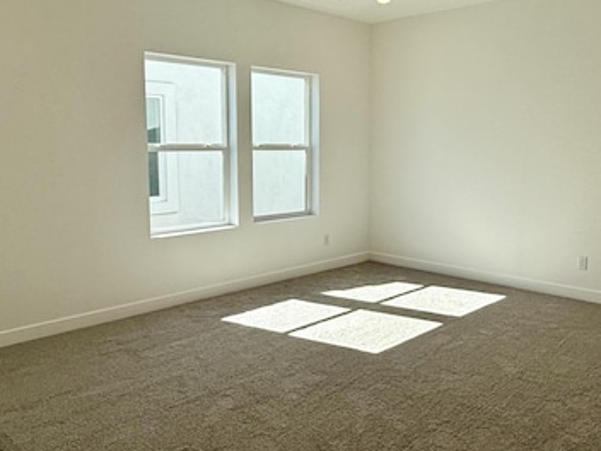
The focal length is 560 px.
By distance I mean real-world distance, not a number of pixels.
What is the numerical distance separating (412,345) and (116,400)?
1914 millimetres

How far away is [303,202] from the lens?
241 inches

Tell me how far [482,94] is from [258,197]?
247 centimetres

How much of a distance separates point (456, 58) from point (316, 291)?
275 cm

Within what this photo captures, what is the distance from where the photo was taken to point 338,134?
6.19m

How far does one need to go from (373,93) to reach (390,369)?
12.6 ft

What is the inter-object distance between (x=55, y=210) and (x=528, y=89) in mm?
4175

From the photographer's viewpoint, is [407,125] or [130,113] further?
[407,125]

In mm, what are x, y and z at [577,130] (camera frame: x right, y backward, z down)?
(2487, -4768, -852)

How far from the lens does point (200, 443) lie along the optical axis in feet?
8.92

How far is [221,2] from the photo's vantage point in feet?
16.2

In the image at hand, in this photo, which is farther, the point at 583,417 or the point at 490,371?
the point at 490,371

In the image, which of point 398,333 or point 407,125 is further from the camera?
point 407,125

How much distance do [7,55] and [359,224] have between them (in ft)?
13.1

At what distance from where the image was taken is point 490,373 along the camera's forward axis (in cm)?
339

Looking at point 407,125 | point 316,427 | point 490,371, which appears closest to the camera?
point 316,427

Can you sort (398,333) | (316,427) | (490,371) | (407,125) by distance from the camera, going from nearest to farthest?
(316,427) < (490,371) < (398,333) < (407,125)

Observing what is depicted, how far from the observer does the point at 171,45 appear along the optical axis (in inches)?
184

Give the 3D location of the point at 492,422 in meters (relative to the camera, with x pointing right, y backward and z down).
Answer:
(0.98, -2.81, 1.00)

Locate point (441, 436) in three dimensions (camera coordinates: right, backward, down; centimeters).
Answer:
(69, -269, 101)

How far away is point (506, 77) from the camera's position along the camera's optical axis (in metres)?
5.18

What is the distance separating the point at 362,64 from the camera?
20.8 ft

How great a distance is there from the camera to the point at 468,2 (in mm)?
5261
